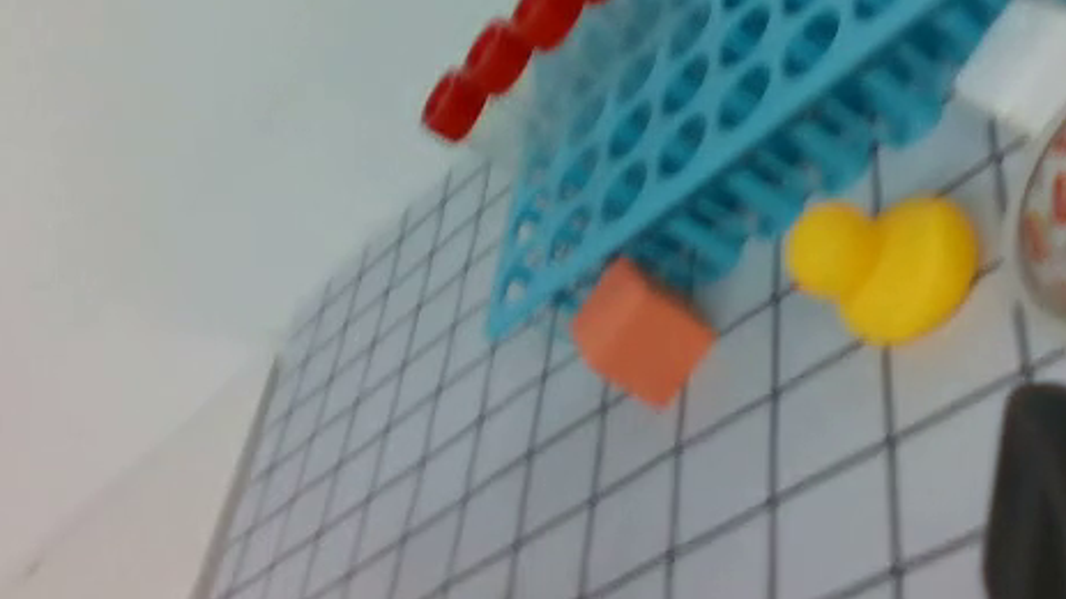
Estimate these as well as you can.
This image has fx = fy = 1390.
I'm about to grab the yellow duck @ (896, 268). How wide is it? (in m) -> 0.052 m.
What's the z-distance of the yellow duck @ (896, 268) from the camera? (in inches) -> 16.0 in.
